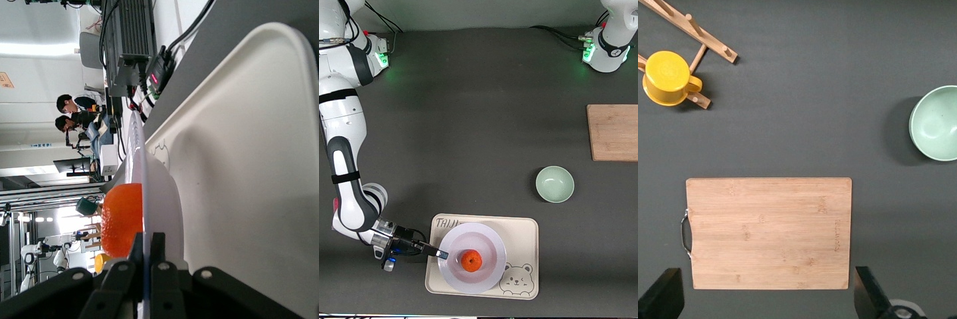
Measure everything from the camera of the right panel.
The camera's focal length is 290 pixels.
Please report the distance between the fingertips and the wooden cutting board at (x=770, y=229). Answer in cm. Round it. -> 44 cm.
